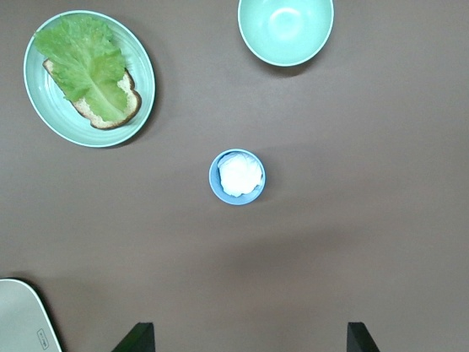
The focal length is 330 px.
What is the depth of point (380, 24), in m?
0.500
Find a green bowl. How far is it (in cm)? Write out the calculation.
Location: (285, 31)
Endpoints: (240, 33), (329, 33)
Apparent size = 329 − 240 = 89 px
Physical size ≈ 12.6 cm
Distance = focal length × physical size / apparent size = 330 × 12.6 / 89 = 46.7 cm
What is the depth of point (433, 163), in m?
0.549
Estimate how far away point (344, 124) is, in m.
0.534
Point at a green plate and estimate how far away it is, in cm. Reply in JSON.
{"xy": [55, 110], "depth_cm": 51.9}
